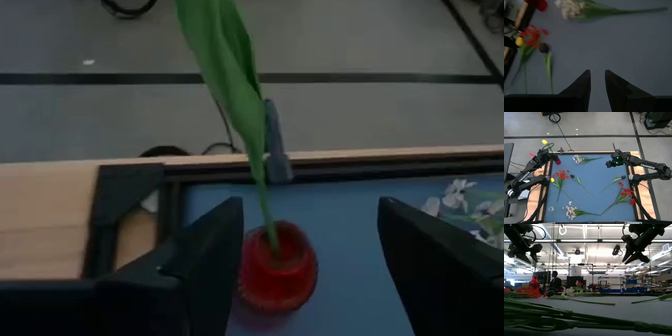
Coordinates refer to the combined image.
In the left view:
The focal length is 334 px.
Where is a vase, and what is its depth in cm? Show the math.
Pixel: (276, 269)
Edges: (272, 312), (286, 222)
Size in pixels = sqrt((286 - 272)**2 + (312 - 222)**2) = 91 px
Physical size ~ 5.6 cm
Distance = focal length * physical size / size in pixels = 334 * 5.6 / 91 = 20.6 cm
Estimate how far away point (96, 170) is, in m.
0.305
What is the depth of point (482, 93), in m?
1.903
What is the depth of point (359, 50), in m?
2.006
